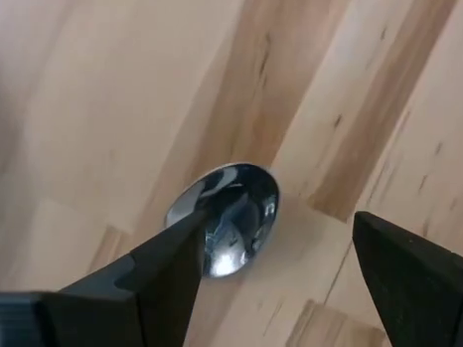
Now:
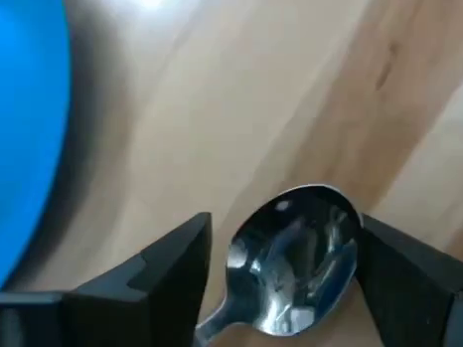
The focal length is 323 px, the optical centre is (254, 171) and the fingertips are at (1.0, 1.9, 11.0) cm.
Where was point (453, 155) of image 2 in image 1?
[316, 122]
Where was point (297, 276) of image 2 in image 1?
[243, 235]
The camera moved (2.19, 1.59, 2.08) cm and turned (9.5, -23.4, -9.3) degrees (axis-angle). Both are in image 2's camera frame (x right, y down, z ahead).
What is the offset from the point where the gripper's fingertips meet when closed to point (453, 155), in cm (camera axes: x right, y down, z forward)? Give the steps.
Same point in image 1: (316, 122)
Lens distortion: small
With the camera's turn undone = (316, 122) rotated by (-9.5, 23.4, 9.3) degrees = (477, 197)
Disparity in y = 197 - 155 = 42 px
Pixels from centre = 197 - 171 = 26 px
Depth = (focal length * move down - pixels from centre * move ahead) / disparity = (323 * 1.59 - 26 * 2.08) / 42 = (513.57 - 54.08) / 42 = 459.49 / 42 = 10.9 cm
Right of the camera = (x - centre x) * depth / focal length = (453 - 254) * 10.9 / 323 = 6.7 cm
Down from the camera = (y - centre y) * depth / focal length = (155 - 171) * 10.9 / 323 = -0.5 cm
From the fingertips = (right, down, depth) - fingertips = (6.7, -0.5, 10.9) - (1.0, 1.9, 11.0) = (5.7, -2.4, -0.1) cm
Would closing now pinch that exact spot? no
